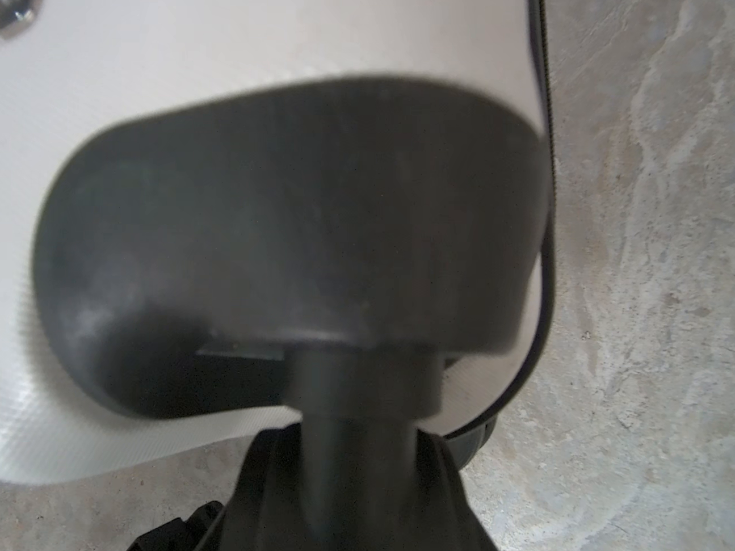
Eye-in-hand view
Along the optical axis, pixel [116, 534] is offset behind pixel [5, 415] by 25.0 cm.
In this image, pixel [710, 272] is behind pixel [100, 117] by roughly 14.4 cm.
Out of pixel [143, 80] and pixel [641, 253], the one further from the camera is pixel [641, 253].
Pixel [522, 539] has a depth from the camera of 21.8 cm.
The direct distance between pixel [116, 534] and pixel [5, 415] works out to 34.9 cm.
